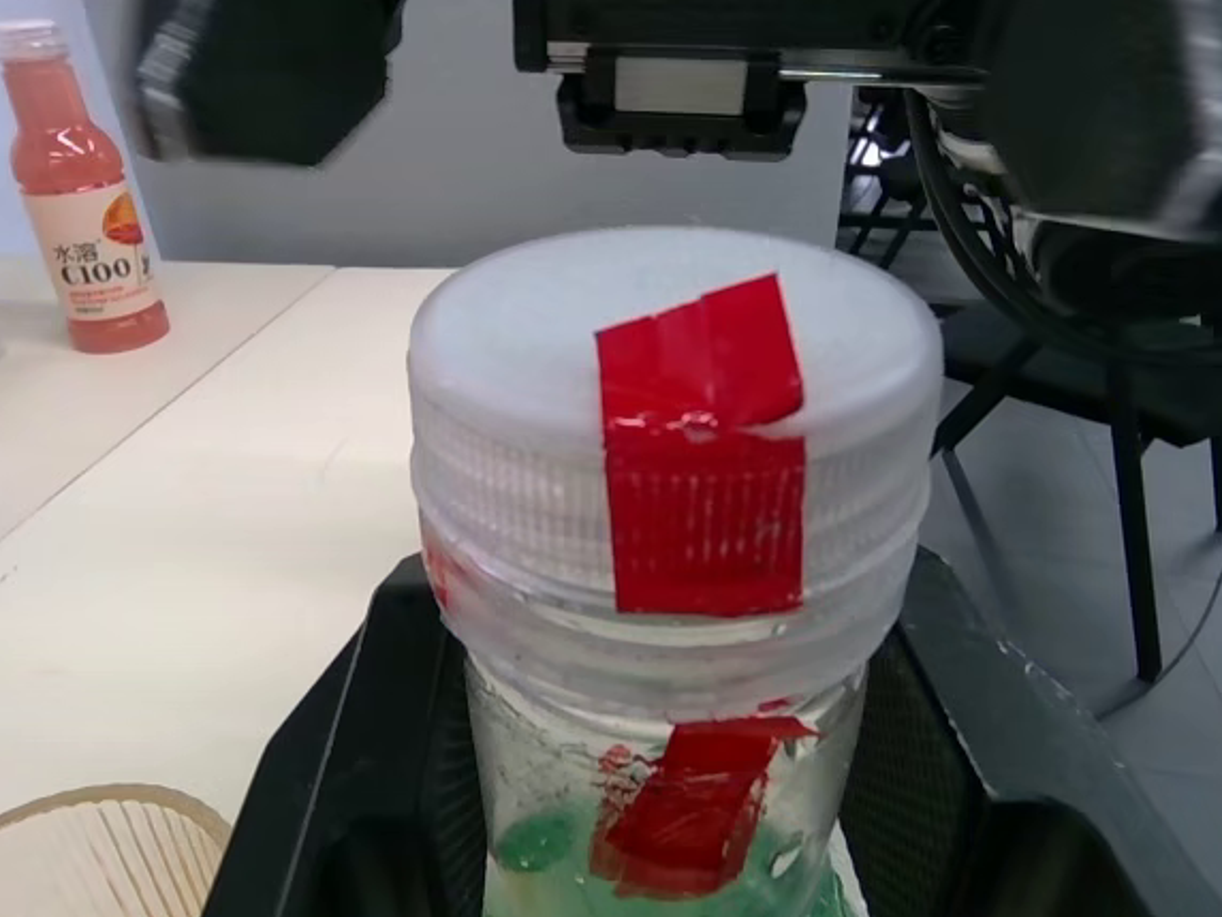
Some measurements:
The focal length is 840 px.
1. Right or left? Which way must the white cap at pixel (35,37) be moved for it to appear horizontally centred in the photo?
right
2. how far and which way, in camera directions (left/right, up/down, forward/back), is the juice bottle at pixel (67,161) from the white cap at pixel (35,37)? [millimetres] Roughly is fine.
right: 6, down: 65, forward: 22
3. If the fingers spread to 25mm, is the juice bottle too wide for them? Write 1 for yes and 0 for no.
1
